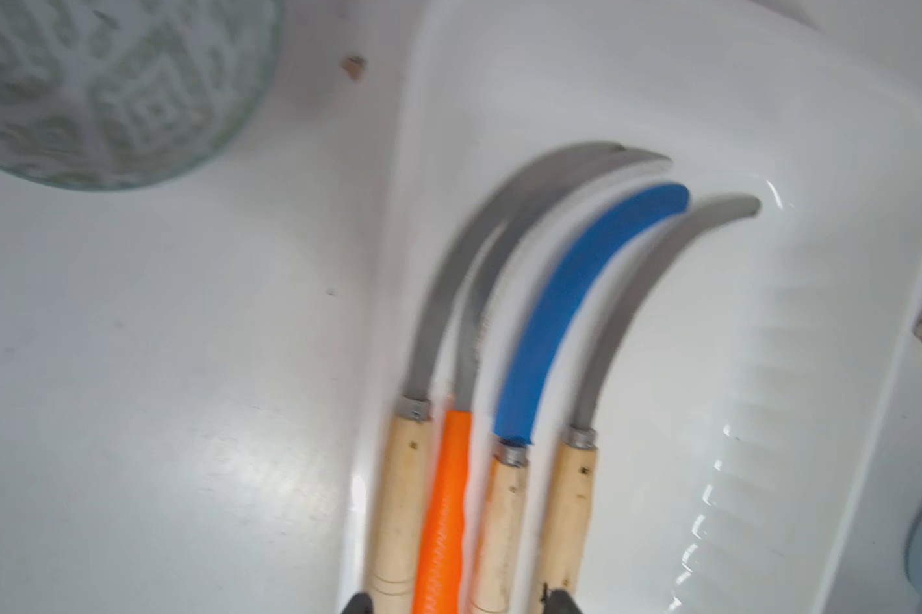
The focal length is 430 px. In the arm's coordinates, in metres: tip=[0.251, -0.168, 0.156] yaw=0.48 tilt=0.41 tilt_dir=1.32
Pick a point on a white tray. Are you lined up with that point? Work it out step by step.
White tray: pixel (857, 346)
Where the gripper would land: (357, 412)
Gap right in the image ≈ 0.241 m
Gap up in the image ≈ 0.034 m
Image right, in the arm's axes = (cos(yaw), sin(yaw)) = (cos(0.48), sin(0.48)) = (0.887, 0.462)
Image up, in the arm's axes = (-sin(yaw), cos(yaw)) = (-0.462, 0.887)
Move = gap right · image right + gap up · image up = 0.241 · (0.887, 0.462) + 0.034 · (-0.462, 0.887) = (0.198, 0.142) m
Goal = tip + move = (0.251, -0.168) + (0.198, 0.142) = (0.449, -0.026) m
Distance to move = √(0.198² + 0.142²) = 0.244 m
Lined up (within 0.02 m)? 0.244 ≥ 0.02, so no
